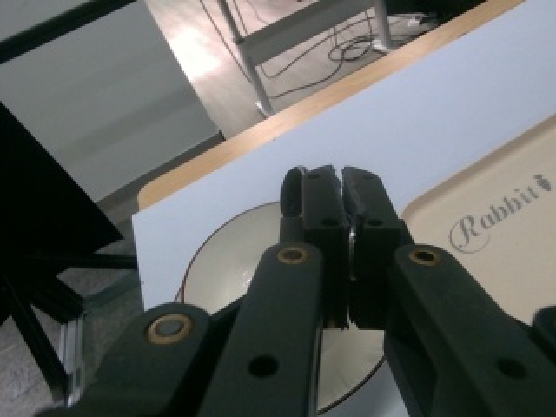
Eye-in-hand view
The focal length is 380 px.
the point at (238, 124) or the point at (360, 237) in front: point at (360, 237)
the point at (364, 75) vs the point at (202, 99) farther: point at (202, 99)
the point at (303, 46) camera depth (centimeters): 268
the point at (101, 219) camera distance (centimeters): 133
